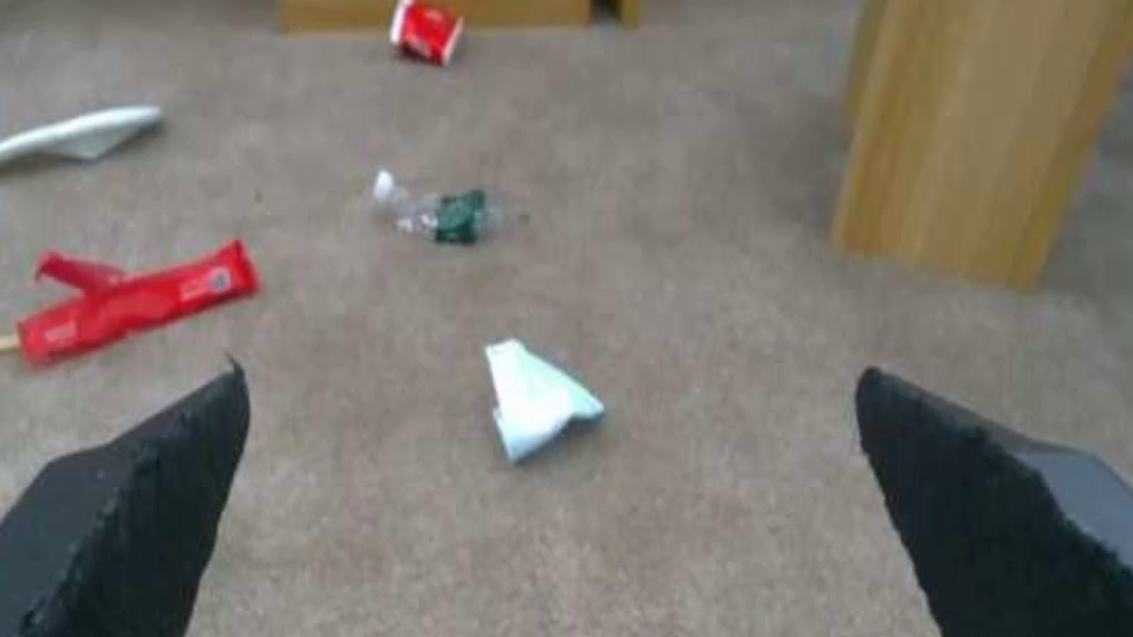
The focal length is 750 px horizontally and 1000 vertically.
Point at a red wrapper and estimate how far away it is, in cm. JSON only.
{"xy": [424, 31], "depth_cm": 128.2}
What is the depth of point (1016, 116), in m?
0.810
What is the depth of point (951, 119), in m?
0.835
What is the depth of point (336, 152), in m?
1.083
